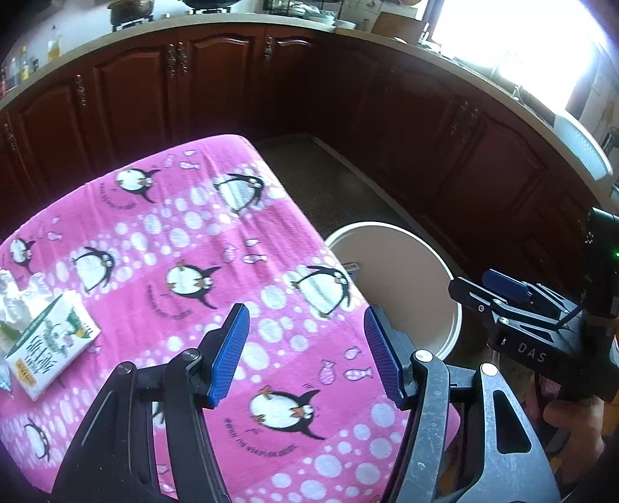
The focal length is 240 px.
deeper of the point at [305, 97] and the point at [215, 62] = the point at [305, 97]
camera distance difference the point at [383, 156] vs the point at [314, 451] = 934 mm
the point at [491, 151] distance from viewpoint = 616 mm
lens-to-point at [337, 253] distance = 422 mm
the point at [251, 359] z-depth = 174 mm
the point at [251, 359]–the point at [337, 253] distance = 280 mm
